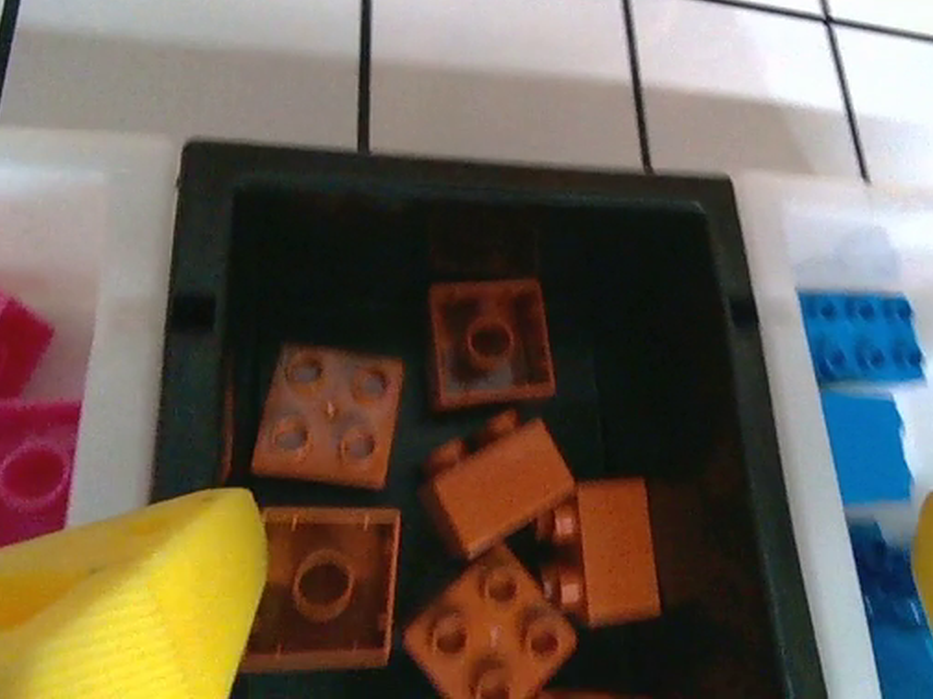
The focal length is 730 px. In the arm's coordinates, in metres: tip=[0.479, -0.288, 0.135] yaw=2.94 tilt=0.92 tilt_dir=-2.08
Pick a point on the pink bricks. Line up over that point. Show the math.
Pink bricks: pixel (23, 430)
Where the gripper would land: (435, 545)
Error right in the picture ≈ -0.092 m
Error up in the picture ≈ 0.022 m
Picture right, in the arm's axes = (cos(yaw), sin(yaw)) = (cos(2.94), sin(2.94)) = (-0.980, 0.200)
Picture up, in the arm's axes = (-sin(yaw), cos(yaw)) = (-0.200, -0.980)
Move = error right * picture right + error up * picture up = -0.092 * (-0.980, 0.200) + 0.022 * (-0.200, -0.980) = (0.086, -0.040) m
Goal = tip + move = (0.479, -0.288) + (0.086, -0.040) = (0.565, -0.328) m
Length of the move = sqrt(0.086^2 + (-0.040)^2) = 0.095 m
Lined up before the move (within 0.02 m)? 0.095 >= 0.02, so no
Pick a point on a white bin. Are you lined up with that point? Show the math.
White bin: pixel (47, 192)
Where the gripper would land: (435, 545)
Error right in the picture ≈ -0.084 m
Error up in the picture ≈ 0.056 m
Picture right, in the arm's axes = (cos(yaw), sin(yaw)) = (cos(2.94), sin(2.94)) = (-0.980, 0.200)
Picture up, in the arm's axes = (-sin(yaw), cos(yaw)) = (-0.200, -0.980)
Move = error right * picture right + error up * picture up = -0.084 * (-0.980, 0.200) + 0.056 * (-0.200, -0.980) = (0.071, -0.072) m
Goal = tip + move = (0.479, -0.288) + (0.071, -0.072) = (0.550, -0.360) m
Length of the move = sqrt(0.071^2 + (-0.072)^2) = 0.101 m
Lined up (within 0.02 m)? 0.101 >= 0.02, so no
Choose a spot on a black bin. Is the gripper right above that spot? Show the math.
Black bin: pixel (448, 172)
Where the gripper would land: (435, 545)
Error right in the picture ≈ -0.013 m
Error up in the picture ≈ 0.071 m
Picture right, in the arm's axes = (cos(yaw), sin(yaw)) = (cos(2.94), sin(2.94)) = (-0.980, 0.200)
Picture up, in the arm's axes = (-sin(yaw), cos(yaw)) = (-0.200, -0.980)
Move = error right * picture right + error up * picture up = -0.013 * (-0.980, 0.200) + 0.071 * (-0.200, -0.980) = (-0.001, -0.072) m
Goal = tip + move = (0.479, -0.288) + (-0.001, -0.072) = (0.478, -0.360) m
Length of the move = sqrt((-0.001)^2 + (-0.072)^2) = 0.072 m
Lined up (within 0.02 m)? 0.072 >= 0.02, so no
